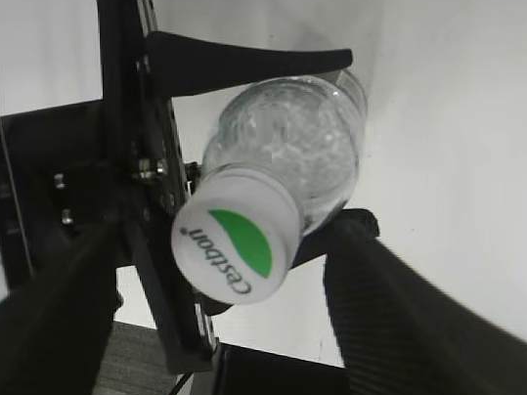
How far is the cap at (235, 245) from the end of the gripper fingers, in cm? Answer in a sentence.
From the fingertips, the distance to the cap at (235, 245) comes to 0.7 centimetres.
